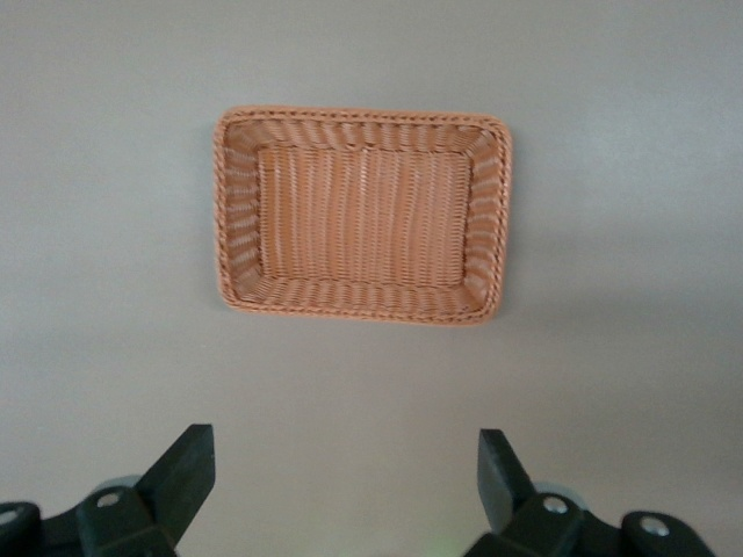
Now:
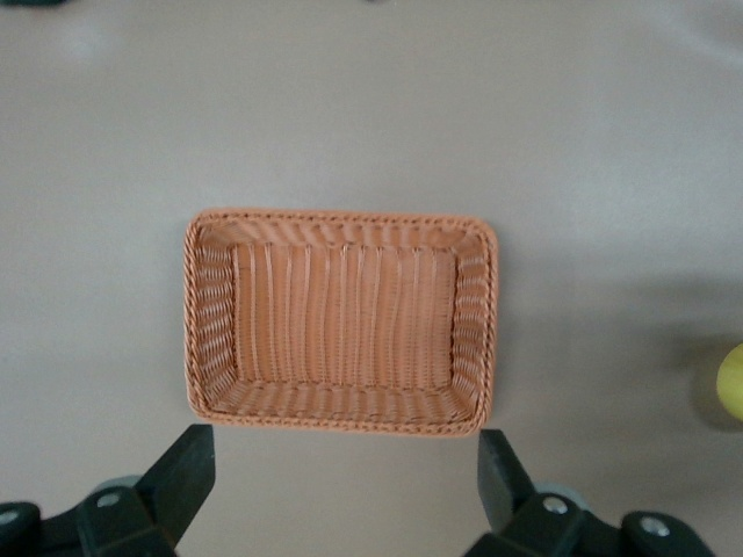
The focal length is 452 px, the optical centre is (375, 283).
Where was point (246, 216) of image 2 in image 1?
[272, 113]
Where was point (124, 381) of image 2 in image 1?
[159, 277]
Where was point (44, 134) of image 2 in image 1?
[75, 35]
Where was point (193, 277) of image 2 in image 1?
[222, 174]
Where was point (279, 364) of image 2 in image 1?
[301, 262]
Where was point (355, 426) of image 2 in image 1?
[373, 315]
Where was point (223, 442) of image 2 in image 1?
[250, 334]
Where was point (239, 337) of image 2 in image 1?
[265, 236]
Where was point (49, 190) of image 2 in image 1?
[83, 93]
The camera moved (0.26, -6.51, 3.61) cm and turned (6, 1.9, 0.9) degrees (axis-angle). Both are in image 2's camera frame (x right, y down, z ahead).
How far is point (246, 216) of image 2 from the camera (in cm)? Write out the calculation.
Match in image 1: (272, 113)
Lens distortion: small
With the camera's turn undone = (272, 113) rotated by (-6, -1.9, -0.9) degrees = (258, 166)
Disparity in y = 166 - 216 = -50 px
Pixels from centre = 166 - 283 = -117 px
Depth = (focal length * move down - pixels from centre * move ahead) / disparity = (452 * (-6.51) - (-117) * 3.61) / (-50) = (-2942.52 - (-422.37)) / (-50) = -2520.15 / (-50) = 50.4 cm
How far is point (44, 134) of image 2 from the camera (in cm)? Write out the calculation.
Match in image 1: (75, 35)
Lens distortion: small
With the camera's turn undone = (75, 35) rotated by (-6, -1.9, -0.9) degrees = (65, 93)
Disparity in y = 93 - 134 = -41 px
Pixels from centre = 93 - 283 = -190 px
Depth = (focal length * move down - pixels from centre * move ahead) / disparity = (452 * (-6.51) - (-190) * 3.61) / (-41) = (-2942.52 - (-685.9)) / (-41) = -2256.62 / (-41) = 55.0 cm
